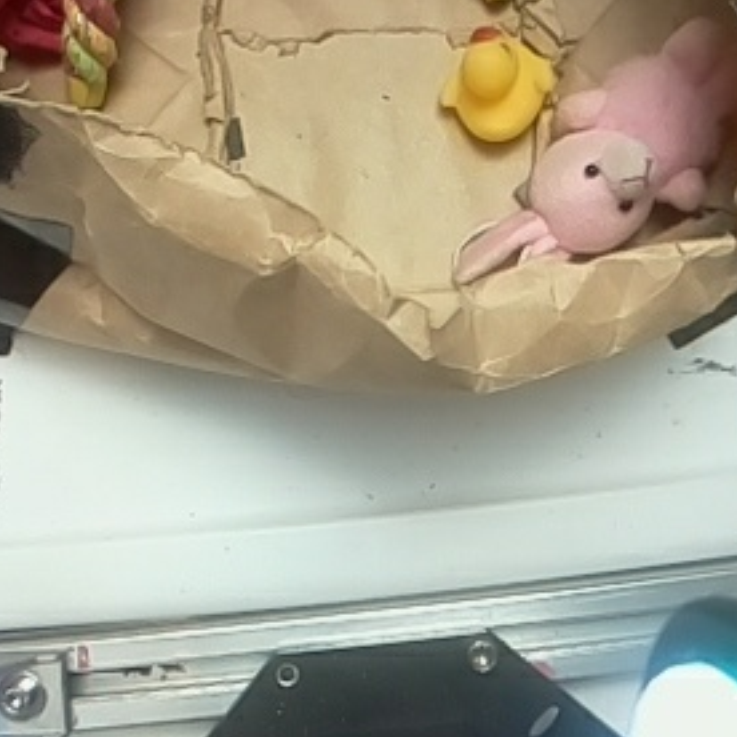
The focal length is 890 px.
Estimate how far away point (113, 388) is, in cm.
30.2
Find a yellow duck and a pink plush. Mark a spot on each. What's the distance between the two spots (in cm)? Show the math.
Yellow duck: at (498, 89), depth ≈ 28.1 cm
Pink plush: at (634, 145), depth ≈ 26.4 cm
Difference in the image plane ≈ 4.3 cm
Depth difference = 28.1 - 26.4 = 1.7 cm
Straight-line distance = √(difference in the image plane² + depth difference²) = √(4.3² + 1.7²) = 4.6 cm
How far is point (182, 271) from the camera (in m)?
0.196
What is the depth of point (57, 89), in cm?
30.2
